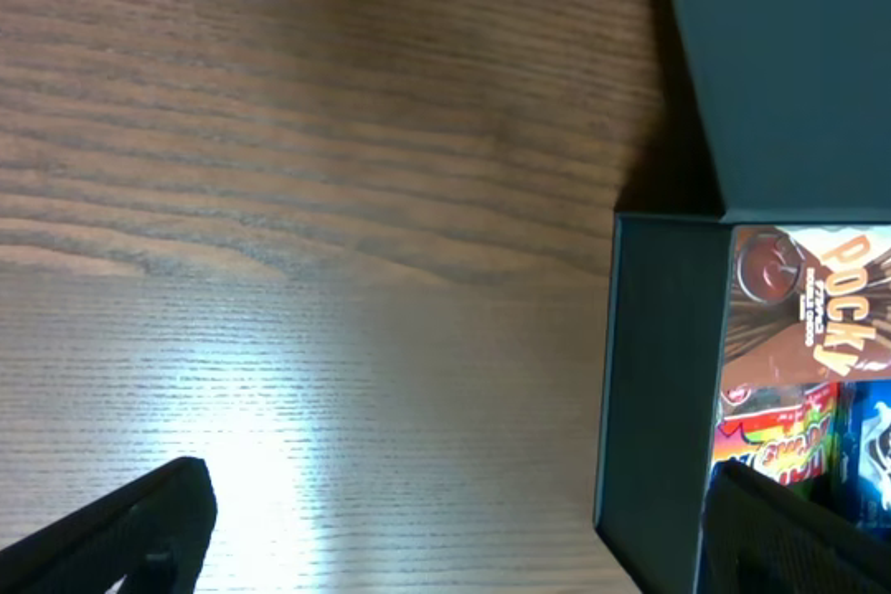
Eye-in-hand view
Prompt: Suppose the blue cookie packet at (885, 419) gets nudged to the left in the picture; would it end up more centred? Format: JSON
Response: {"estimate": "yes"}

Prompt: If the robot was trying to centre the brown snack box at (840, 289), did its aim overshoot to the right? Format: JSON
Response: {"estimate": "no"}

